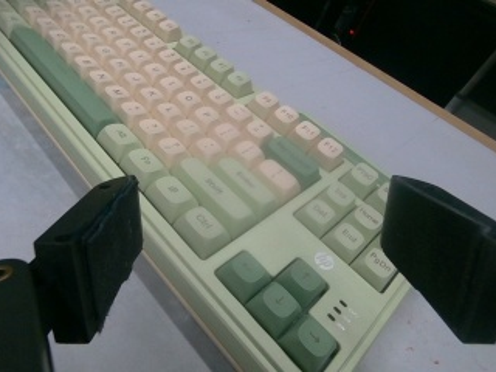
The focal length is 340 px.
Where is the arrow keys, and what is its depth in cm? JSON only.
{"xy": [276, 299], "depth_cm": 13.9}
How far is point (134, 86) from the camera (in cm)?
21.7
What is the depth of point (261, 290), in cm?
14.5
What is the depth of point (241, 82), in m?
0.242
